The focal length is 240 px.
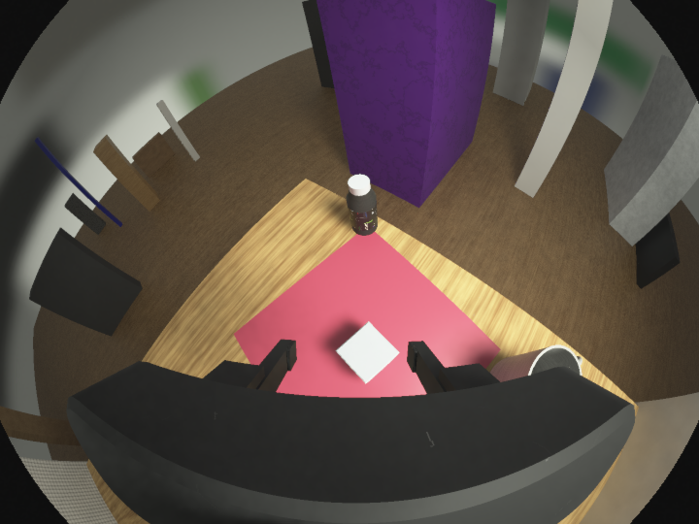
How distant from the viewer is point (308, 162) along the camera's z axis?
156.3 centimetres

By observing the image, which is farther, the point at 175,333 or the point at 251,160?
the point at 251,160

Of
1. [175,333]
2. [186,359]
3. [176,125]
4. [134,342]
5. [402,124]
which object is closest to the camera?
[186,359]

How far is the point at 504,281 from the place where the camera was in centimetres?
100.2

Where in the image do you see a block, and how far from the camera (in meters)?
(367,352), 0.261 meters

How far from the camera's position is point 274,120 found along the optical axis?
1978 mm

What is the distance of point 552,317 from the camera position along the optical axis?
87.0 centimetres

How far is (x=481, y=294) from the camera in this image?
32.5 cm

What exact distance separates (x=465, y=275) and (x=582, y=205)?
1.777 m

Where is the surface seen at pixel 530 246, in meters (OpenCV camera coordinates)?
(1.005, -0.084, 1.059)

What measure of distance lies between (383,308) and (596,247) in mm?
1719

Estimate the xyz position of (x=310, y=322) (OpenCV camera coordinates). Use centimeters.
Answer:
(-5.8, 8.9, 34.0)

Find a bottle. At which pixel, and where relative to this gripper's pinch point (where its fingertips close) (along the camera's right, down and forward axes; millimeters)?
(362, 206), offset (17, -125, 213)

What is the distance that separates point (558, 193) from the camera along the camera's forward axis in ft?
3.920

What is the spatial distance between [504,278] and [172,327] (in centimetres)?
128.8

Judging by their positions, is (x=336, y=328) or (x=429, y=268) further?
(x=429, y=268)

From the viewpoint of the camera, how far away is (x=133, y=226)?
1.652 meters

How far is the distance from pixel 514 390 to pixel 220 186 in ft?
6.488

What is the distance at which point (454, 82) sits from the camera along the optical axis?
73.9 cm
